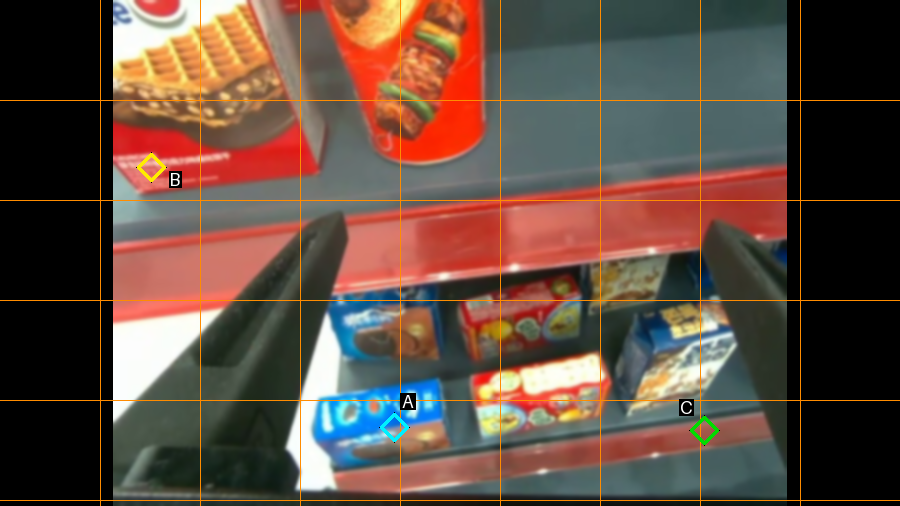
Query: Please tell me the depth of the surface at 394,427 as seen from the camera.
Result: Roughly 44.0 cm.
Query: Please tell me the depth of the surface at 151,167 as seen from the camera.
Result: Roughly 22.0 cm.
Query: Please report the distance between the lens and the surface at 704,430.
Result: Roughly 49.6 cm.
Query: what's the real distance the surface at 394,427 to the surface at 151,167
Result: Roughly 31.3 cm.
